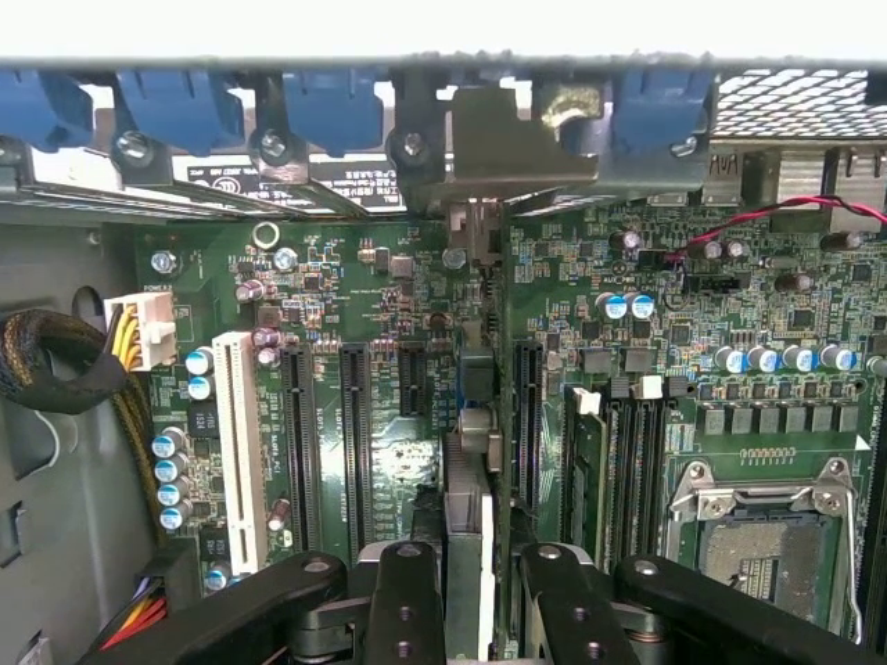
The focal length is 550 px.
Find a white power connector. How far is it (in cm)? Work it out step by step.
Pixel: (153, 305)
Endpoints: (137, 294), (145, 370)
Apparent span = sqrt((145 - 137)**2 + (370 - 294)**2) = 76 px
Physical span ~ 2.4 cm
Distance from the camera = focal length * physical span / apparent span = 550 * 2.4 / 76 = 17.4 cm
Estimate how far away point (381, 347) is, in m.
0.197
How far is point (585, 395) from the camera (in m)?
0.183
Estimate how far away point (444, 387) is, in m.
0.200
